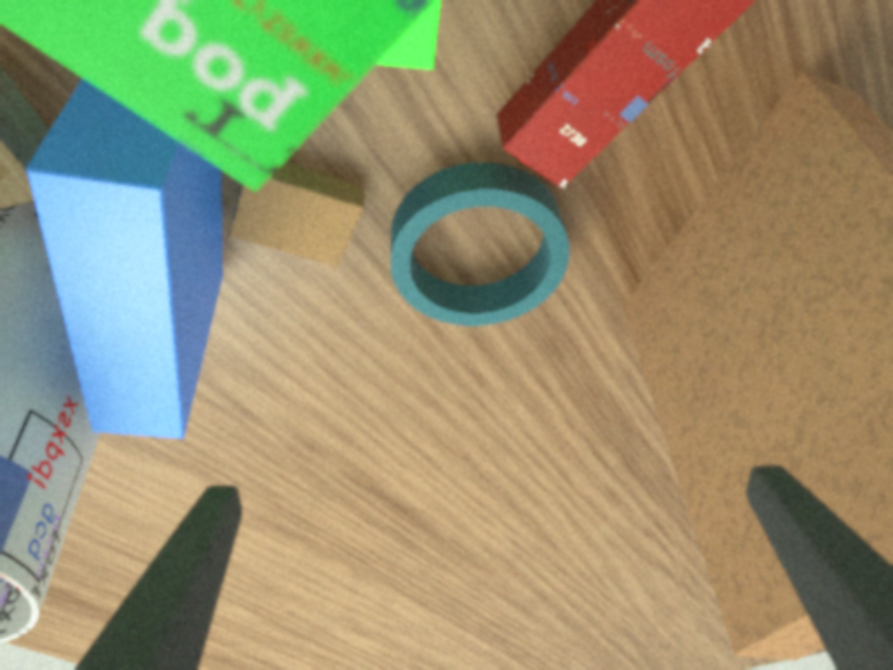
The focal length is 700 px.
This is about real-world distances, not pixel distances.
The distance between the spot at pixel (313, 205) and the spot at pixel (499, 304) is 12.2 centimeters.
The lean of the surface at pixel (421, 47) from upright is 90 degrees.
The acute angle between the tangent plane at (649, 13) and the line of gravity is 90 degrees.
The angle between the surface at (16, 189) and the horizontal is 0 degrees.
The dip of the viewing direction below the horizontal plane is 43 degrees.
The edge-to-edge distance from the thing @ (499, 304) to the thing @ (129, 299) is 8.9 centimeters.
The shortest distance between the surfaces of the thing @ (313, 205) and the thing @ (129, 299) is 0.6 centimeters.
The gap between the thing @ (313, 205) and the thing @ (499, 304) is 2.0 centimeters.
